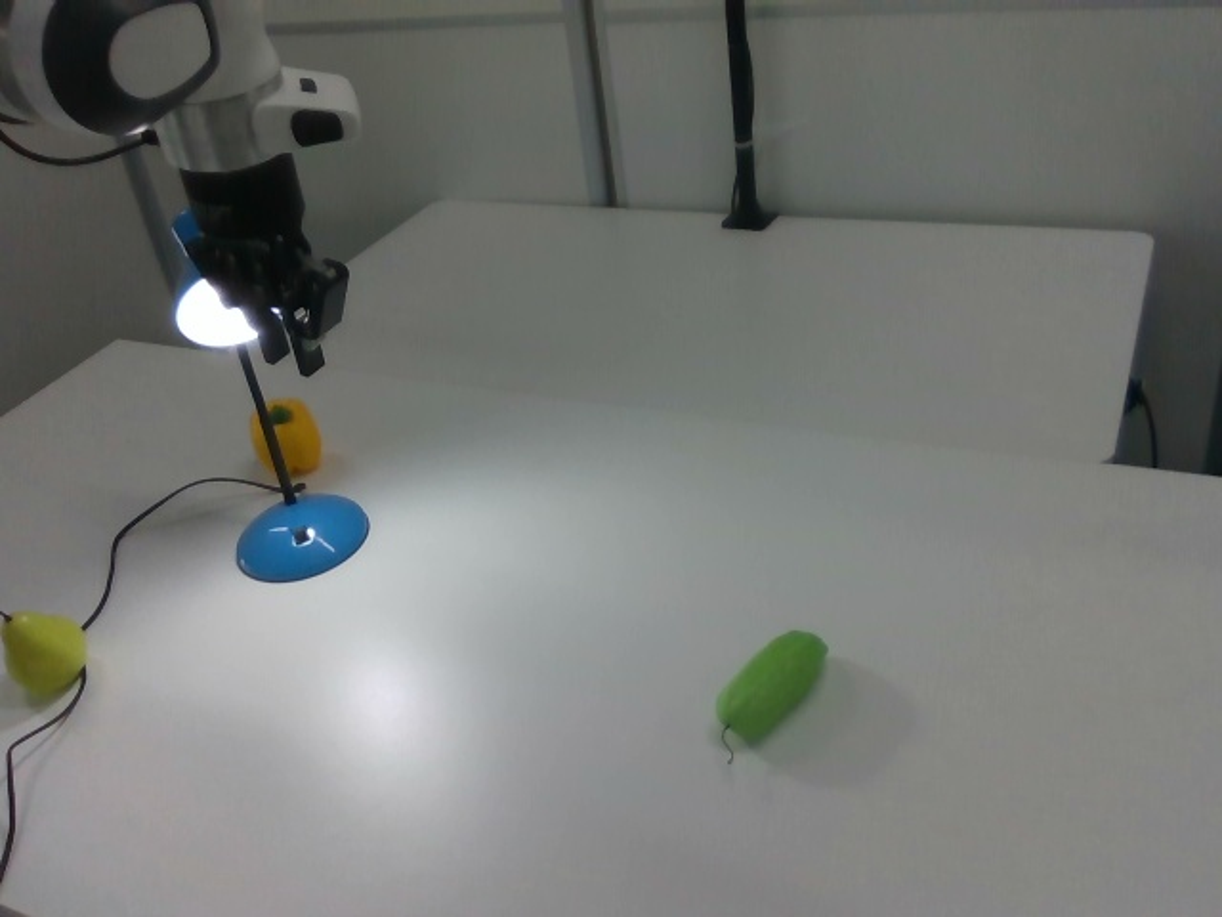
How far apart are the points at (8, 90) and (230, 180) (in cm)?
15.2
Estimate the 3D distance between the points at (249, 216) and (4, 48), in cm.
18.7
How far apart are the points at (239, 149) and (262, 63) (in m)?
0.055
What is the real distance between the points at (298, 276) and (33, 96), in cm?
23.0
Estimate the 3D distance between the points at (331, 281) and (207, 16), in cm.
19.4
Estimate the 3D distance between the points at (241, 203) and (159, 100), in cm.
11.9
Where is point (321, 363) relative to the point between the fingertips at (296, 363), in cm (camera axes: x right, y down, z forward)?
2.4, 0.2, -2.0
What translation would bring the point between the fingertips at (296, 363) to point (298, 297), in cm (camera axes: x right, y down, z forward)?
1.6, -4.4, -5.6
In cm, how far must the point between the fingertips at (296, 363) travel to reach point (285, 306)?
7.4
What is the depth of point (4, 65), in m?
0.622
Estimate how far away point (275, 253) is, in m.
0.807
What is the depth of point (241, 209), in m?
0.771
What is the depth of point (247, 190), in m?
0.764
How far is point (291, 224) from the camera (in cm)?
79.7
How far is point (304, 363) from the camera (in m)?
0.871
